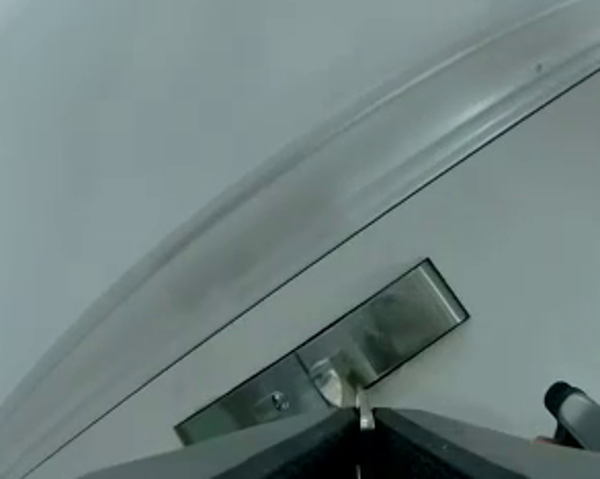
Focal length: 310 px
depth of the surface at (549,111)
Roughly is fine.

Approx. 10 in.

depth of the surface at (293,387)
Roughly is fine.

Approx. 11 in.

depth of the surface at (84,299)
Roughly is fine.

Approx. 15 in.

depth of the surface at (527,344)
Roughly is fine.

Approx. 9 in.

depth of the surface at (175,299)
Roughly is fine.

Approx. 13 in.

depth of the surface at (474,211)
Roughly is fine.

Approx. 11 in.

